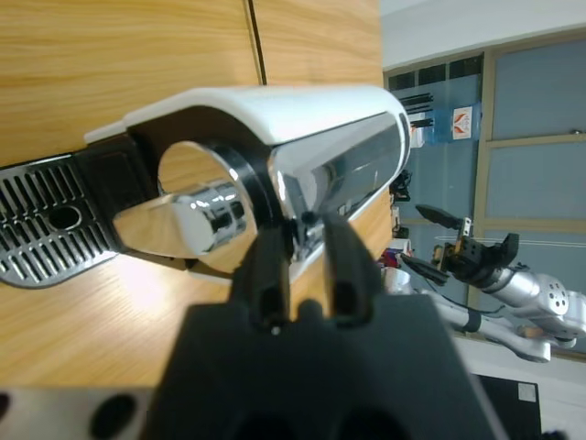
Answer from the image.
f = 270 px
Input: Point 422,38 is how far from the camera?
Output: ~2.033 m
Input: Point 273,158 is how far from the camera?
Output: ~0.122 m
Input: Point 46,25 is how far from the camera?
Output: ~0.190 m
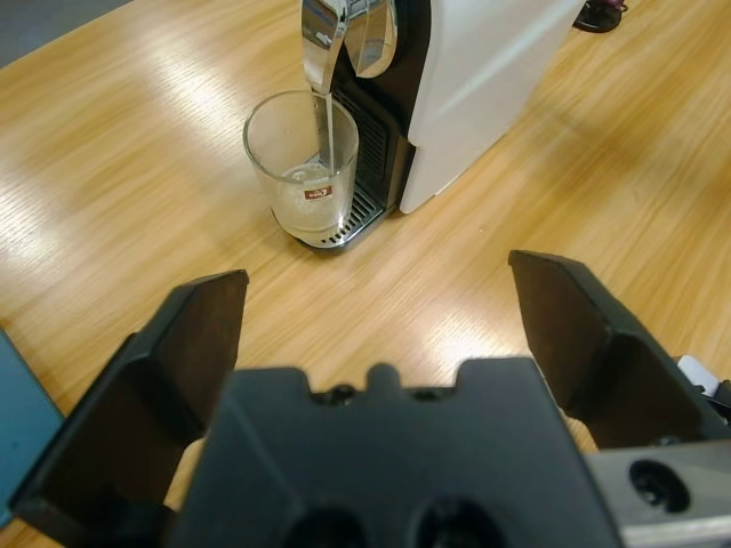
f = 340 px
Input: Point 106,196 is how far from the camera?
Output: ~0.303 m
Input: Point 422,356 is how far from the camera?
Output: ~0.289 m
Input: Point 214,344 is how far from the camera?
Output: ~0.096 m
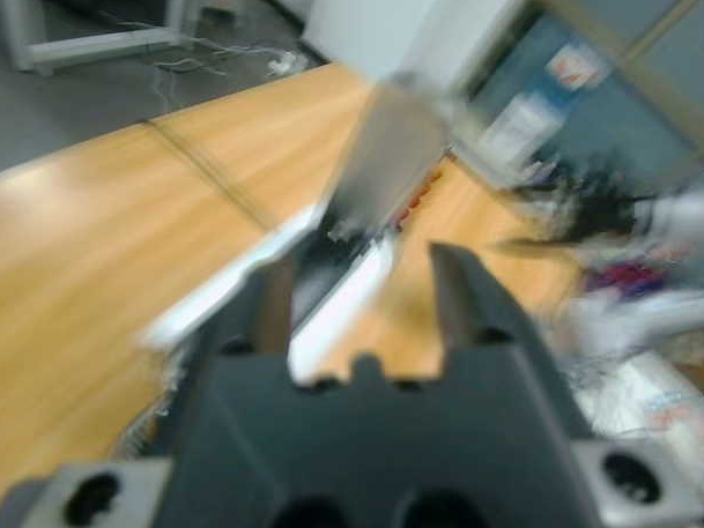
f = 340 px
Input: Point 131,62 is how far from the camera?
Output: ~1.649 m
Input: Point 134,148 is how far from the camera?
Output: ~0.505 m
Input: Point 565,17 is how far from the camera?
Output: ~2.030 m
